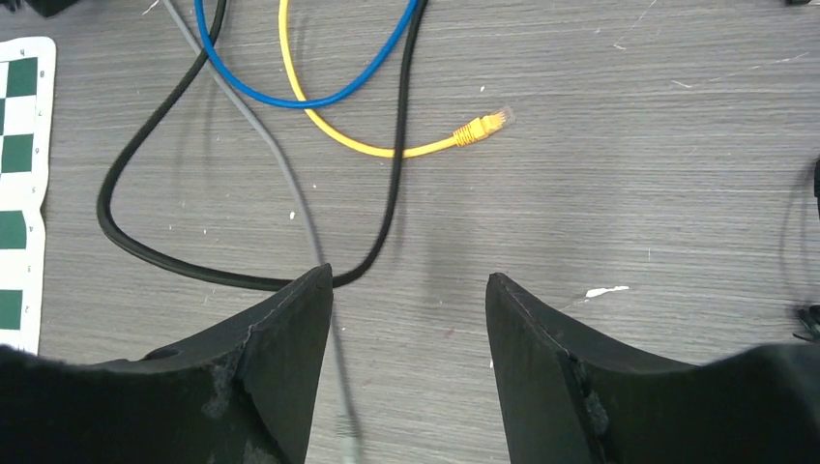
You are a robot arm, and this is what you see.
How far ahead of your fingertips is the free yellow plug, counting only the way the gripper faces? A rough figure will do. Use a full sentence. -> Ignoring sideways offset, the free yellow plug is ahead of the fingertips along the approach axis by 6 inches.
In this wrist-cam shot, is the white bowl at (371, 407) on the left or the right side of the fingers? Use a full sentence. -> I'd need a view that shows the white bowl, and this one doesn't.
